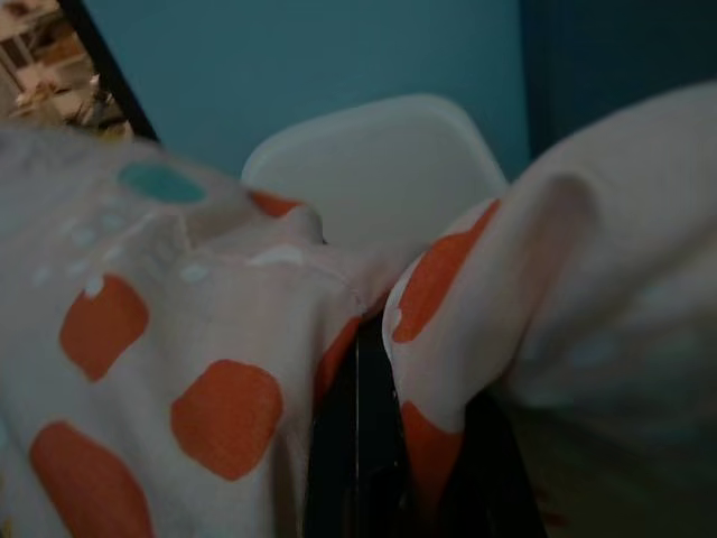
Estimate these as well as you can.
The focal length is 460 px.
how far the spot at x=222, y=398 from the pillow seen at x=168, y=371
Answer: About 1.4cm apart.
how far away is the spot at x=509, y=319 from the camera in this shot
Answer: It's roughly 6.0cm from the lens.
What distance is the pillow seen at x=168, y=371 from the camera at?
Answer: 8.1cm, roughly.
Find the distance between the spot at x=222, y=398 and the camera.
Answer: Depth: 7.4cm.
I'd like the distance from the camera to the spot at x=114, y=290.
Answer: I'd say 9.4cm.
